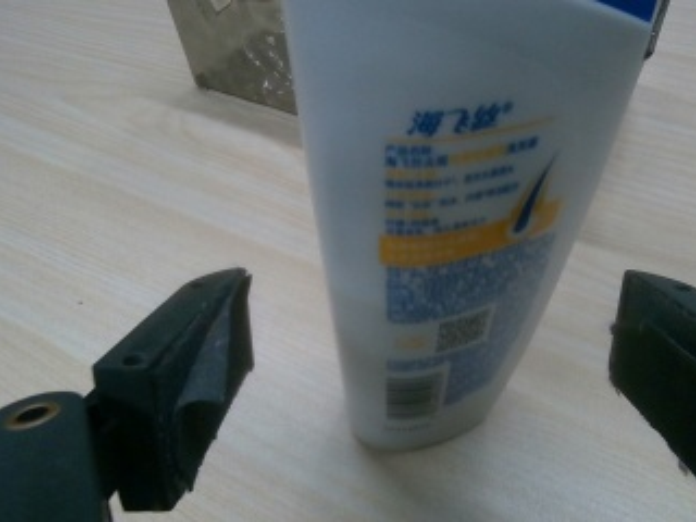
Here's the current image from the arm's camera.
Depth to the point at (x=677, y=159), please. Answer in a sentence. In camera coordinates, the point at (x=677, y=159) has a depth of 9.6 inches.
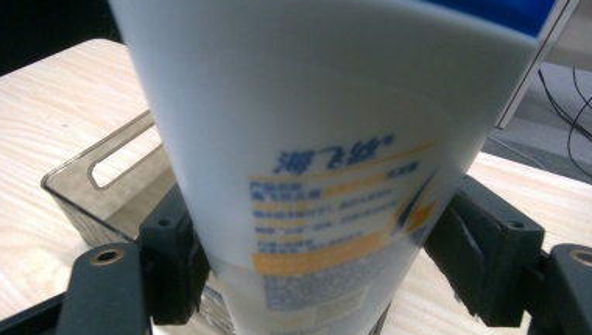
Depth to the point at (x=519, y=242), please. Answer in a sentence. In camera coordinates, the point at (x=519, y=242) has a depth of 2.7 inches.
